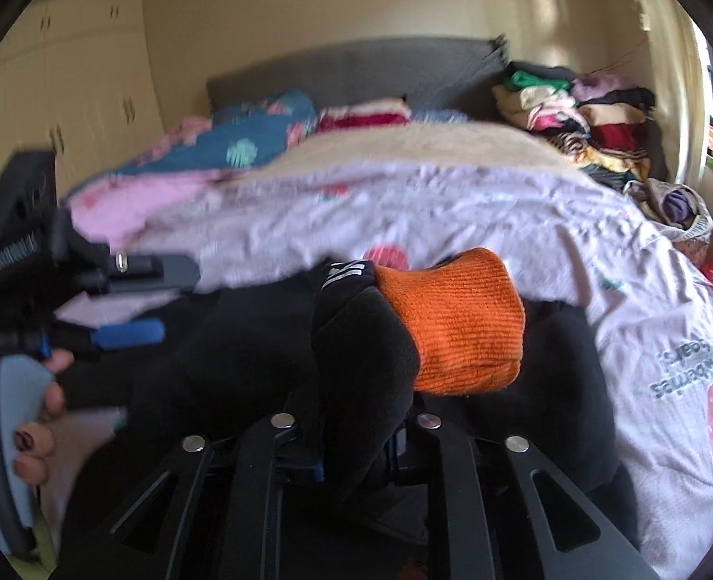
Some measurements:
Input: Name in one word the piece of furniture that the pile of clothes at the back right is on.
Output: bed
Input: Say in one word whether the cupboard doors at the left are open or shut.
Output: shut
Input: From where this photo was taken, how far away is the point at (507, 243)? (in inches) No need to be exact. Reply in plain English.
Output: Maybe 13 inches.
Input: please estimate depth for the point at (353, 220)
(in inches) No need to be exact. Reply in plain English.
Output: I'd estimate 17 inches.
Input: depth check: the point at (346, 414) beyond the point at (516, 102)? Reply YES or NO.
Output: NO
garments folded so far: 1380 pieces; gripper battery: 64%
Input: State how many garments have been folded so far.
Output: 1380 pieces
Input: Is the grey headboard near (357, 77) farther from the camera than the orange ribbed cuff near (465, 328)? Reply YES or NO.
Output: YES
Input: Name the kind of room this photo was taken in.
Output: a bedroom
